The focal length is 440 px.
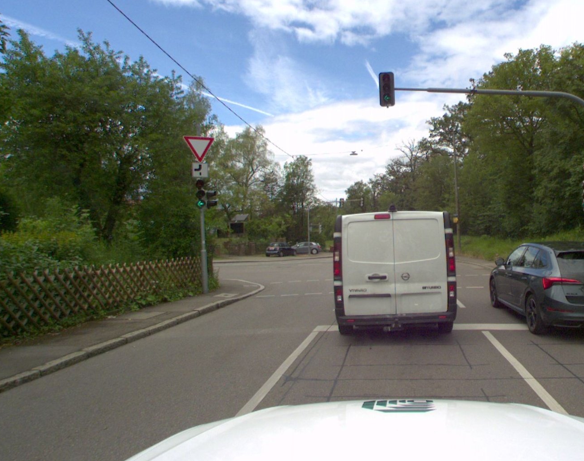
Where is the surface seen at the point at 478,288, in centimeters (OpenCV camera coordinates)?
(541, 168, 1174)

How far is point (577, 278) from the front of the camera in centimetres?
537

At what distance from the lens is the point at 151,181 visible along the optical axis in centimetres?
1415

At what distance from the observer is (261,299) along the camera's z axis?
12336 mm

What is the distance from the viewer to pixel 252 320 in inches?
355

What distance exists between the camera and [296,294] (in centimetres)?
1281

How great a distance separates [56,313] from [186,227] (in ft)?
19.1

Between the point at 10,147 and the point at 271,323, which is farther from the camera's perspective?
the point at 10,147

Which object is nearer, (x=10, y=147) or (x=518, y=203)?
(x=10, y=147)

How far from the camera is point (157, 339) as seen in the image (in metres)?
7.92

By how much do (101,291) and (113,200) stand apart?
263 inches

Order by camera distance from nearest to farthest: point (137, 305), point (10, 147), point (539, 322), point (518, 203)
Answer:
point (539, 322) → point (137, 305) → point (10, 147) → point (518, 203)

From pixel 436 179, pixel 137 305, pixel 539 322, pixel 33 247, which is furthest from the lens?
pixel 436 179

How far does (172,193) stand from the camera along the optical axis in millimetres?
14210

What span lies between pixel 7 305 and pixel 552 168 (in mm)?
20500

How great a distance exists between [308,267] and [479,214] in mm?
18189

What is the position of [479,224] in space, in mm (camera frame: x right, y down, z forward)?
(16577, -553, 35938)

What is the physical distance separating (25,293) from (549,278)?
28.4 ft

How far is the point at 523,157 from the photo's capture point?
27.2 meters

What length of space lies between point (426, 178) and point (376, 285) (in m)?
58.9

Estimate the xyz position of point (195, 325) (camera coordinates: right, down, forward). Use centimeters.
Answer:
(-171, 179, 888)

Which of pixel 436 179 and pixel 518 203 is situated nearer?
pixel 518 203

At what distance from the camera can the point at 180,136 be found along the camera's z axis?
13.2 metres
